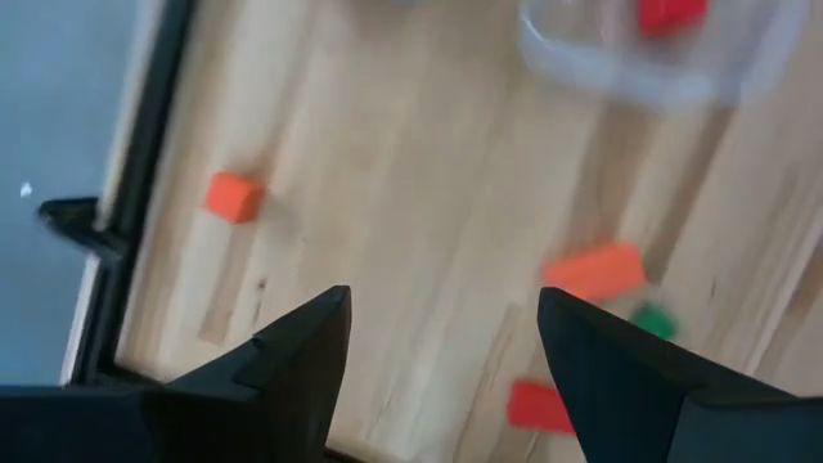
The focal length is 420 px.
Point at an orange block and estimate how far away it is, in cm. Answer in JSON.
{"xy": [233, 197], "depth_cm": 31.3}
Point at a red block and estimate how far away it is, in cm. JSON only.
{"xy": [542, 405], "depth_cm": 32.2}
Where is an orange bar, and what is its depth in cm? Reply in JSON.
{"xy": [593, 270], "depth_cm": 29.3}
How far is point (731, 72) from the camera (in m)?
0.29
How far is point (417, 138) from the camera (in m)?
0.32
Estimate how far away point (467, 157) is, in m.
0.32
